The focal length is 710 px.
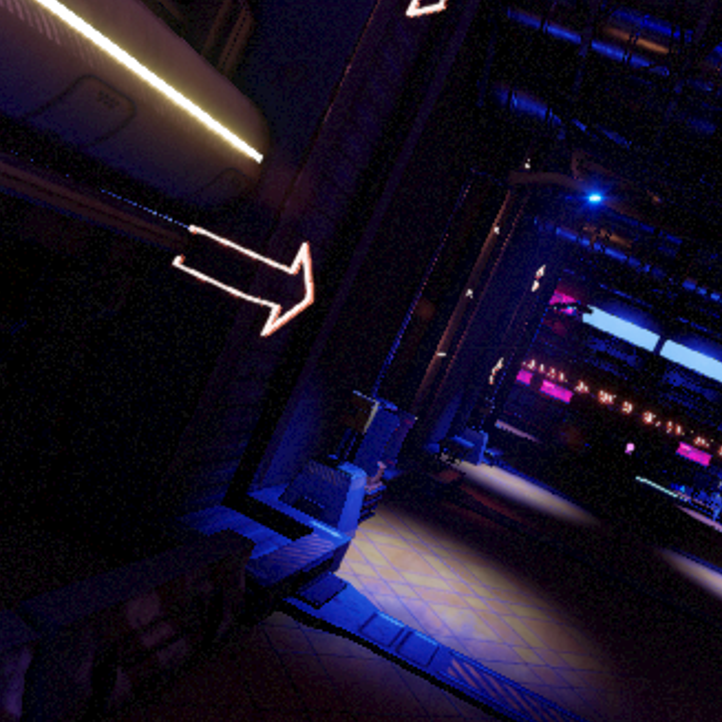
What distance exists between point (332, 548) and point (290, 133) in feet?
15.8

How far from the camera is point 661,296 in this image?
38.5m

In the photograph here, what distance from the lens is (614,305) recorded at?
39210 millimetres

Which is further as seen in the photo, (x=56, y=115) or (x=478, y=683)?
(x=478, y=683)

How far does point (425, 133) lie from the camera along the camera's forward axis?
35.4 feet

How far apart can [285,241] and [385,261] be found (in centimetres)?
423

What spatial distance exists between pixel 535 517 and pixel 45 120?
15.7 meters

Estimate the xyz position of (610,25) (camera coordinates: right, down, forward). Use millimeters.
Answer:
(3689, -4922, 9880)

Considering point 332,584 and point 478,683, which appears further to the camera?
point 332,584

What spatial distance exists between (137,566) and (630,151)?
9.56 m

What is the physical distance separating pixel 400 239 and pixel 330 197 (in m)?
3.46

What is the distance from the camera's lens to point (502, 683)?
7.80m

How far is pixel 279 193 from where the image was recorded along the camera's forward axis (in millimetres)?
7347

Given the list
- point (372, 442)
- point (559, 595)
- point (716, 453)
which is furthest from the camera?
point (716, 453)

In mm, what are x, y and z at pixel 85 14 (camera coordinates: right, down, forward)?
(-1705, -2228, 4959)

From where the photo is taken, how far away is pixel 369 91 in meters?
8.29

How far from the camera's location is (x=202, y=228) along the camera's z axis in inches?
299

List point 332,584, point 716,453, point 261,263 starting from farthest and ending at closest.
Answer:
point 716,453
point 332,584
point 261,263

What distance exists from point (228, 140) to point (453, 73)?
17.5 feet

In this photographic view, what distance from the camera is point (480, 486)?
63.2 ft

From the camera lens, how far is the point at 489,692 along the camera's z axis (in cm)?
748

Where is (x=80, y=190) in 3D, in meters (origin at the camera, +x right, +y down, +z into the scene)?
(-2.12, -1.33, 6.05)
